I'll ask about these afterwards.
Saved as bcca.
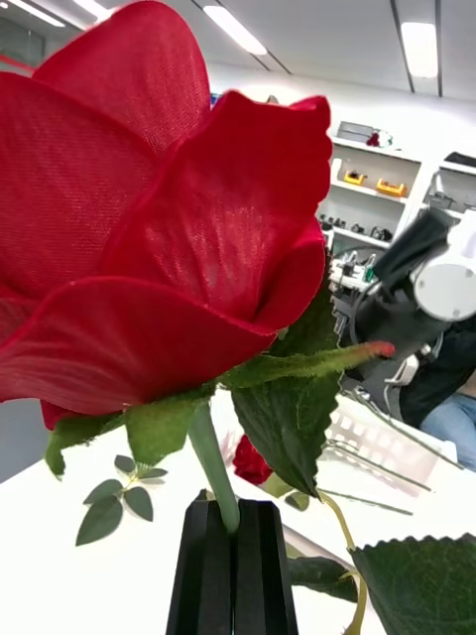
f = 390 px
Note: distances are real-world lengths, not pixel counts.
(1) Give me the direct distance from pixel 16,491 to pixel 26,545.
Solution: 3 in.
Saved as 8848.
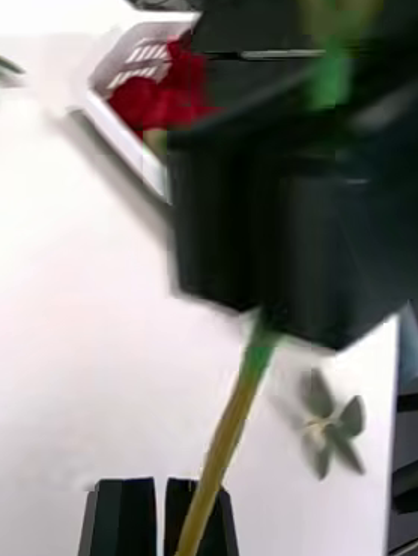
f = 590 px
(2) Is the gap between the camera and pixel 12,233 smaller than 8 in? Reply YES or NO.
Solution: NO.
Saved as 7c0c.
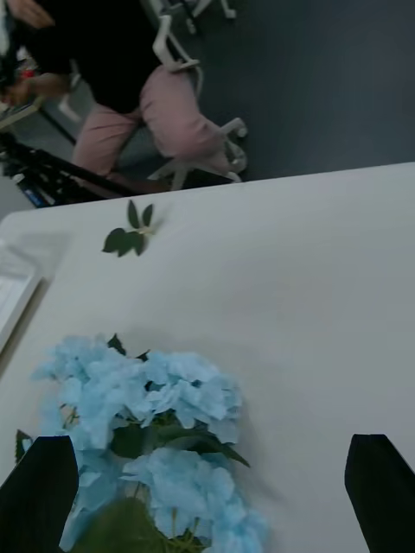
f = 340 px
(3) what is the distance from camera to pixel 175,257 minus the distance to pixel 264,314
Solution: 5 in.
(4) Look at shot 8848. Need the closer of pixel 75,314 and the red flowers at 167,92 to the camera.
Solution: Pixel 75,314.
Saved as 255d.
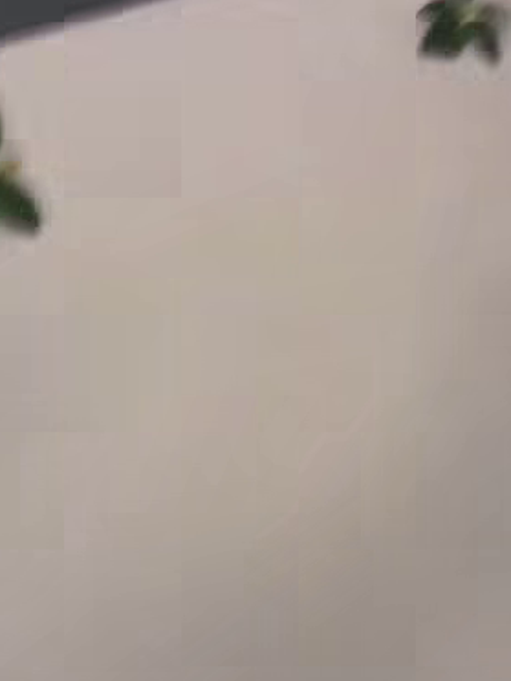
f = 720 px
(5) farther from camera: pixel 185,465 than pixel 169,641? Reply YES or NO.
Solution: YES.
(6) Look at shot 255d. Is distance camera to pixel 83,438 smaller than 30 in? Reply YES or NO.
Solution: YES.
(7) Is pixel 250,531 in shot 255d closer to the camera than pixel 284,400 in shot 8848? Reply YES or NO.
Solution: YES.
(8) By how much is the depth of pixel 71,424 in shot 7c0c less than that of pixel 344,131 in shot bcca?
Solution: 200 in.
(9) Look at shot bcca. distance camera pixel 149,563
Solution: 19 in.
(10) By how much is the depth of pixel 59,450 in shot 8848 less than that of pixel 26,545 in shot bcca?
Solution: 3 in.
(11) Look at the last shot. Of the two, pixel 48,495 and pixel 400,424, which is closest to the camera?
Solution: Pixel 48,495.
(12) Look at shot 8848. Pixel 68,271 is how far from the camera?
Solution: 19 in.
